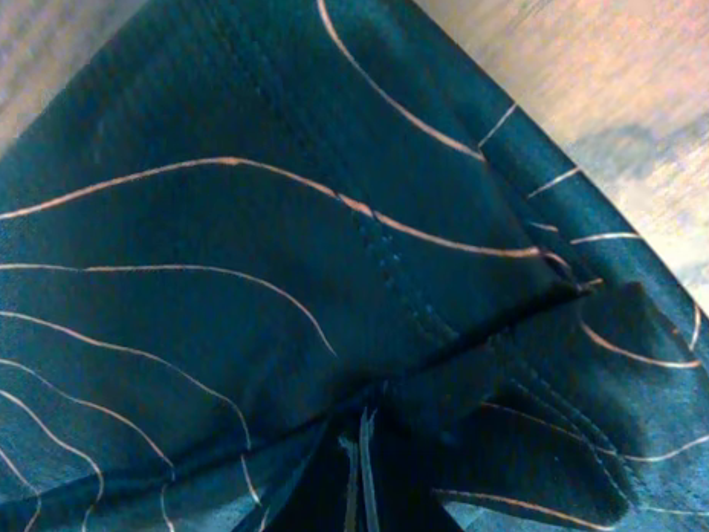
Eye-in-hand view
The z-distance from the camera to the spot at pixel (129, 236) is 94 mm.
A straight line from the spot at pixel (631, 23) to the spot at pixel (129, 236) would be 96 mm long.
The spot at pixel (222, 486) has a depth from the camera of 106 mm.
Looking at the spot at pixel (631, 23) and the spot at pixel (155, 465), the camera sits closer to the spot at pixel (631, 23).
